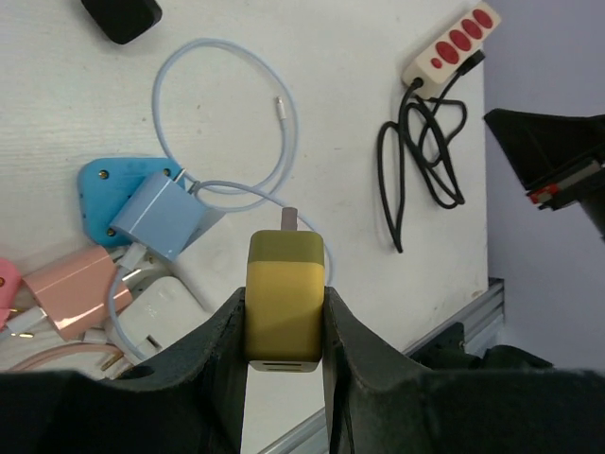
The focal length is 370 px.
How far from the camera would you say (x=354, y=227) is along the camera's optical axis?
0.417 meters

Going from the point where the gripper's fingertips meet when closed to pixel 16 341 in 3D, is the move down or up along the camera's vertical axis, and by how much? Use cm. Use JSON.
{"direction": "down", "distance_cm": 4.0}

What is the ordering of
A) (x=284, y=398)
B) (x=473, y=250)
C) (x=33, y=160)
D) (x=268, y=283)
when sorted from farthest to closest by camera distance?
(x=473, y=250) > (x=284, y=398) > (x=33, y=160) > (x=268, y=283)

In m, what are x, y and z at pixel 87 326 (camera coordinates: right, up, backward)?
(-0.130, -0.057, -0.214)

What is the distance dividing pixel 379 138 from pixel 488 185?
1.269 ft

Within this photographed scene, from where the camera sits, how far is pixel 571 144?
0.276 m

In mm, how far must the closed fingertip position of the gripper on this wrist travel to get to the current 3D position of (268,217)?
190

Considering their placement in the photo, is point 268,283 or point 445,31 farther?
point 445,31

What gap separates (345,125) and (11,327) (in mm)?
328

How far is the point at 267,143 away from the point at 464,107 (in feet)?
1.319

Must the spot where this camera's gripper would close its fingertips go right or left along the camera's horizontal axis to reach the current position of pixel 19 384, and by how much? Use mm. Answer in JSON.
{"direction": "left", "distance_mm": 18}

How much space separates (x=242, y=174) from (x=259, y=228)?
49mm

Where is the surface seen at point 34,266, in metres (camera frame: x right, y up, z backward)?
(-0.162, -0.021, -0.215)

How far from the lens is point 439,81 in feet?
1.462

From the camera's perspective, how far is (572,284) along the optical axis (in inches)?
25.49

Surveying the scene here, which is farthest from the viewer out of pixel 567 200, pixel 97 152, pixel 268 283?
pixel 567 200

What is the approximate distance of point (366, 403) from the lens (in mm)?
44

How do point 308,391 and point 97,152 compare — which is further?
point 308,391

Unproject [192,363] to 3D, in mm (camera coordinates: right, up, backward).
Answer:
(-24, -28, -76)

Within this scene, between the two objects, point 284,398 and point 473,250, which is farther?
point 473,250

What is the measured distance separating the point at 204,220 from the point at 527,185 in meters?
0.253

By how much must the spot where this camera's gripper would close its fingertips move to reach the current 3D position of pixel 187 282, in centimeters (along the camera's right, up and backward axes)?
(-7.6, -1.2, -10.8)

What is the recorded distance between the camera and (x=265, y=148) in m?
0.326

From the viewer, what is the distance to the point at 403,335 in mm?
500

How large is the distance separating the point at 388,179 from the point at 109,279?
0.338 meters

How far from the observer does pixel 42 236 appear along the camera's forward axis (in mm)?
217

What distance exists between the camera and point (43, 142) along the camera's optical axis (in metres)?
0.215
